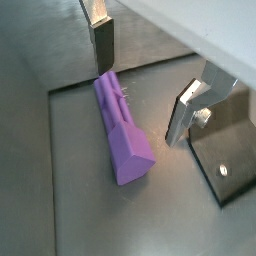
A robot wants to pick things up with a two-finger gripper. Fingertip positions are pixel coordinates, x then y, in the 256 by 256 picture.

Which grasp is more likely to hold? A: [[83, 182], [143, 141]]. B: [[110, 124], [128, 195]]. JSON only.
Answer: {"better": "B", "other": "slips"}

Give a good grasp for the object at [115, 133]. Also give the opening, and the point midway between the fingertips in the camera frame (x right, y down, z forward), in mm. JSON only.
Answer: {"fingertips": [[118, 188], [132, 122]], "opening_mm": 78, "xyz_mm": [1, 23, 210]}

